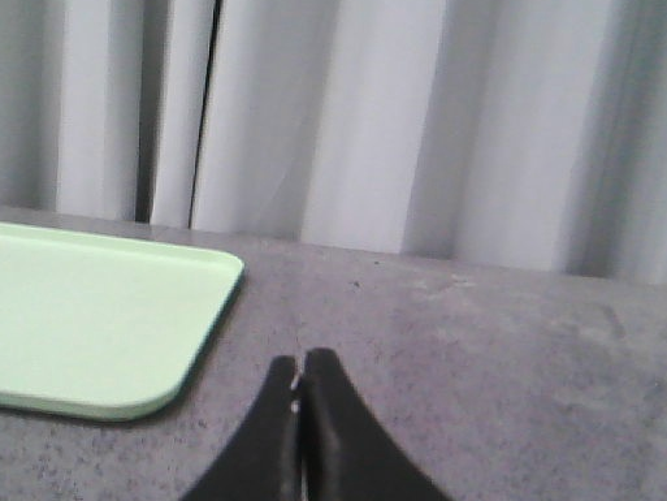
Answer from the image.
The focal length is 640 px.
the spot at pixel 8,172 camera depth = 69 centimetres.
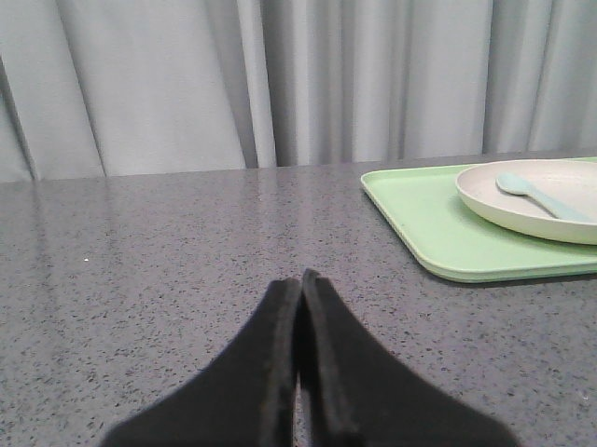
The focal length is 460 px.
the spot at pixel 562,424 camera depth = 21 centimetres.
